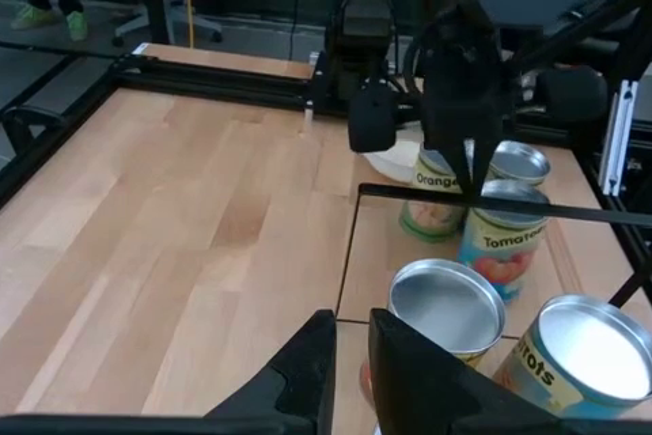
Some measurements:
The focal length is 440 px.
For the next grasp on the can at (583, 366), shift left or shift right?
Easy: right.

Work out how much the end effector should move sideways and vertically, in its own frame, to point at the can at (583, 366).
Move the gripper 13.7 centimeters right and 8.4 centimeters down.

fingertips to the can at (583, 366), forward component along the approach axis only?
10.2 centimeters ahead.

